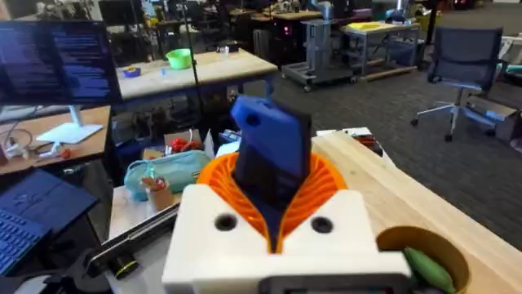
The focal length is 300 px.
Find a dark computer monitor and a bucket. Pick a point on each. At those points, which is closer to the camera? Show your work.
Dark computer monitor: pixel (57, 65), depth ≈ 130.8 cm
Bucket: pixel (178, 56), depth ≈ 249.9 cm
Comparison: 130.8 < 249.9
Closer: dark computer monitor
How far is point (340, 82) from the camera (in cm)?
424.9
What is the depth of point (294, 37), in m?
4.703
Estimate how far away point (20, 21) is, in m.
1.222
